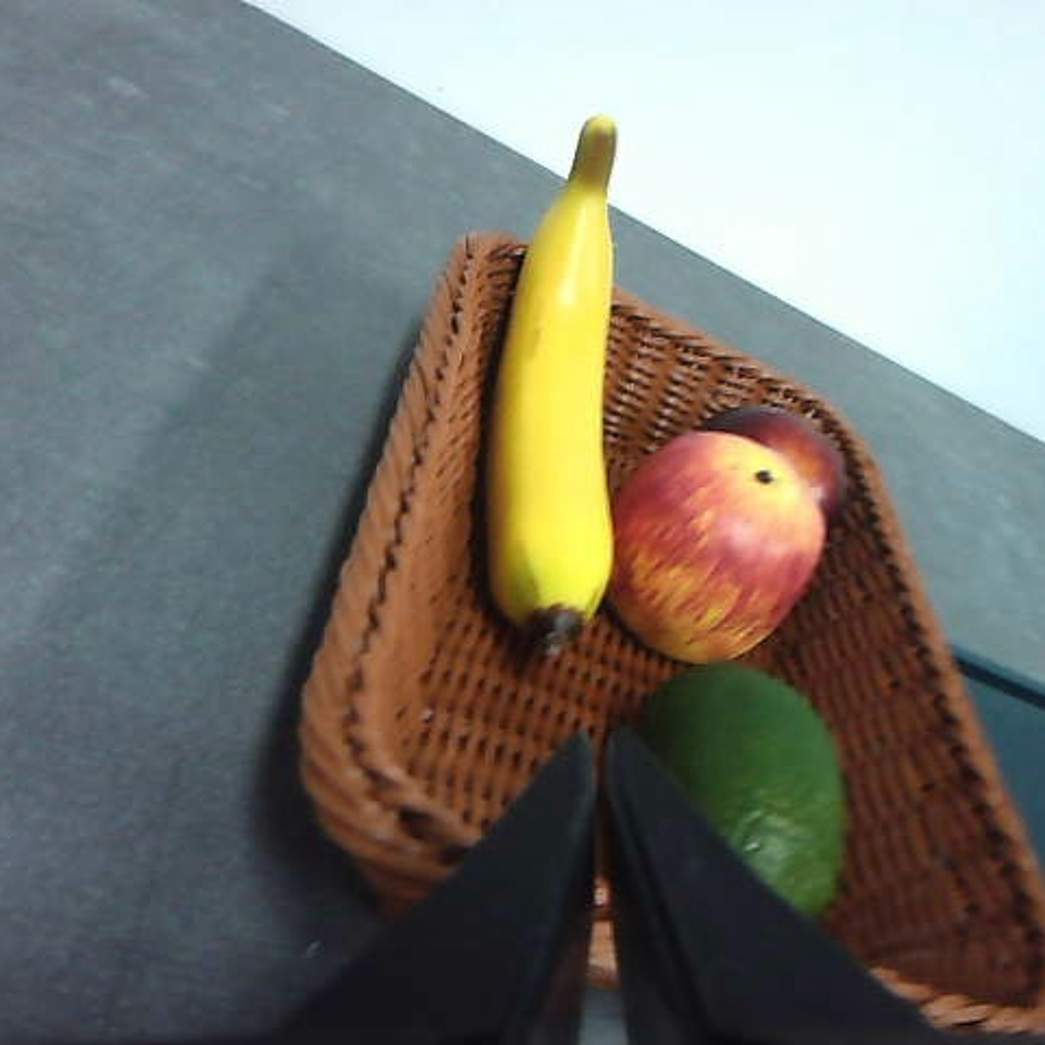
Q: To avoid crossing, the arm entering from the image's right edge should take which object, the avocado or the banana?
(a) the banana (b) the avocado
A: (b) the avocado
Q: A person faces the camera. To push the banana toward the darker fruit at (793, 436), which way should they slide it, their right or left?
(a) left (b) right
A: (a) left
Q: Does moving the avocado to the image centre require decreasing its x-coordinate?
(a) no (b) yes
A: (b) yes
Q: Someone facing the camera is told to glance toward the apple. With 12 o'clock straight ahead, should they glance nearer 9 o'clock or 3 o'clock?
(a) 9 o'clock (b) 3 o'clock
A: (a) 9 o'clock
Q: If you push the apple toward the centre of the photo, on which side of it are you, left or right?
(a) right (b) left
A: (a) right
